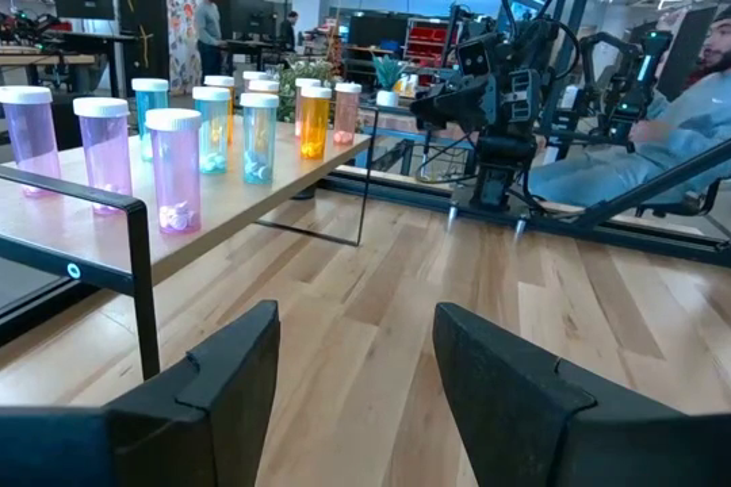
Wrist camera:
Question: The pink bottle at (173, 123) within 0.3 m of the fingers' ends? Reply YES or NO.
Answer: YES

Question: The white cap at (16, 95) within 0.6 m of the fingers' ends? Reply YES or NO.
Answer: YES

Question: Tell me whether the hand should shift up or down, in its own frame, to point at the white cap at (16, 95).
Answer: up

